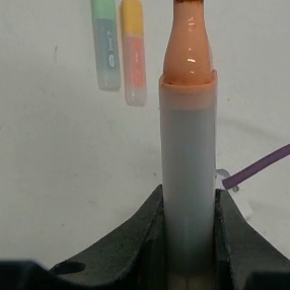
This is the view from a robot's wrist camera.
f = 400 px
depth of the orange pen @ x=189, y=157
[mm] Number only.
99
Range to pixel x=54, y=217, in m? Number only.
0.386
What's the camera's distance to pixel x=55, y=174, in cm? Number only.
39.4
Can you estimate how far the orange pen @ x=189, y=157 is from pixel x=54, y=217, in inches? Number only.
12.2
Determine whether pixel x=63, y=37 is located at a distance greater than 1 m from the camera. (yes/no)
No
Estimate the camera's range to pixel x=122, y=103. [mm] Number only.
441
